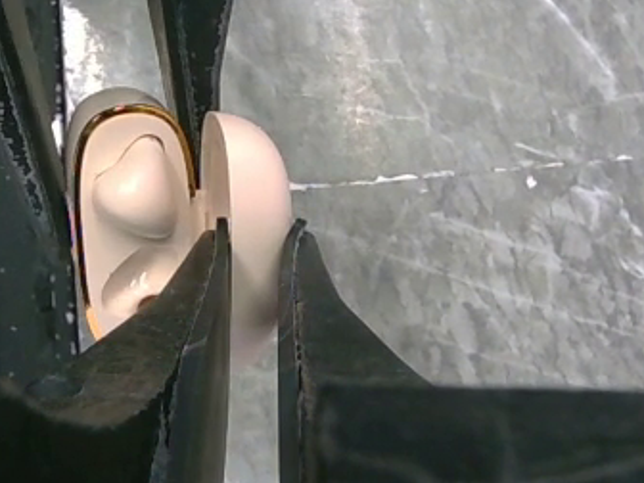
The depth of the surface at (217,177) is 143 millimetres.
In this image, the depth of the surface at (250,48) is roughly 414 millimetres.
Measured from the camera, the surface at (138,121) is 142 millimetres away.
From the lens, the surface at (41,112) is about 143 millimetres away.
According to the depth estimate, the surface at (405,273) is 421 millimetres from the camera.
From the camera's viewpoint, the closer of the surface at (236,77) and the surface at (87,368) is the surface at (87,368).
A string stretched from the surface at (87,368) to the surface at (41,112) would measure 78 millimetres.
